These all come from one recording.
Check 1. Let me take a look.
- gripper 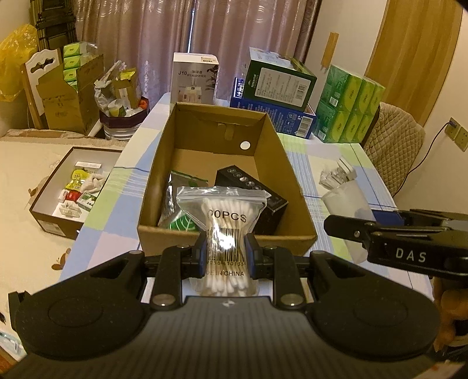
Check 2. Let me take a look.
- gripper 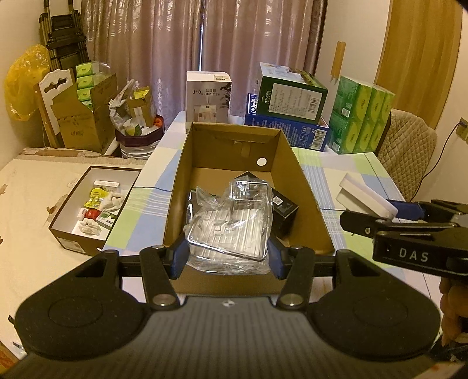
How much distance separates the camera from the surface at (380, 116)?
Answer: 25.4 inches
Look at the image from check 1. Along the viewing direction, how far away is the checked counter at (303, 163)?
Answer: 23.4 inches
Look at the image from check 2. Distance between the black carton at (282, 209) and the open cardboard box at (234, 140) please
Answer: 8.6 inches
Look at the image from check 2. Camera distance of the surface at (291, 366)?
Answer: 1.4 inches
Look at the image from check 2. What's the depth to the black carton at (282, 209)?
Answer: 14.4 inches
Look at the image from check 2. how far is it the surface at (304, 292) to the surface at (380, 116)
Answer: 33.6 inches
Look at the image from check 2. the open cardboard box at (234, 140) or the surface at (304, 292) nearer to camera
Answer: the surface at (304, 292)
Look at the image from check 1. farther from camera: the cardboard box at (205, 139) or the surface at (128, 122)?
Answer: the surface at (128, 122)
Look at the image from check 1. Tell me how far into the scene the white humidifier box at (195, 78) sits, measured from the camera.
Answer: 23.0 inches
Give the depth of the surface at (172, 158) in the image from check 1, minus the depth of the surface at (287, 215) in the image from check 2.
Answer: 6.1 inches
